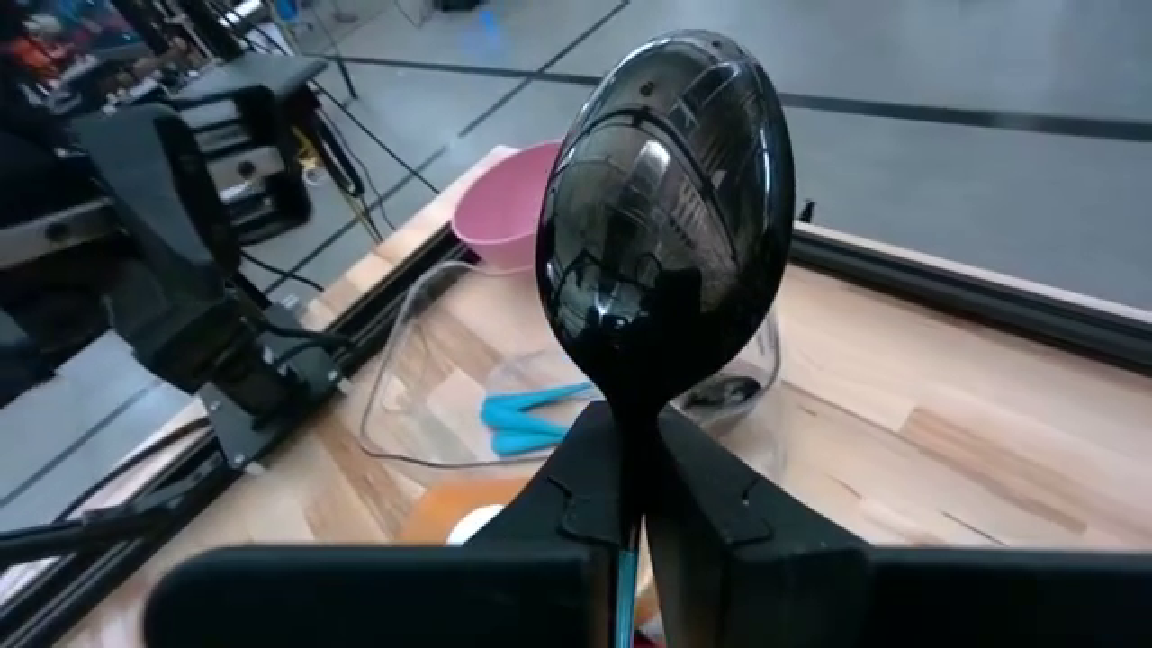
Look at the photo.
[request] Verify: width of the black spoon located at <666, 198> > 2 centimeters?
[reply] Yep.
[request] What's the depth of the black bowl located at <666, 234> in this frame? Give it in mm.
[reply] 86
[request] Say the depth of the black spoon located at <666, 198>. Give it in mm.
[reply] 86
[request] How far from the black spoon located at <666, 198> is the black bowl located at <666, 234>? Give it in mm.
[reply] 5
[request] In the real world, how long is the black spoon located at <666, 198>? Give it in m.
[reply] 0.062
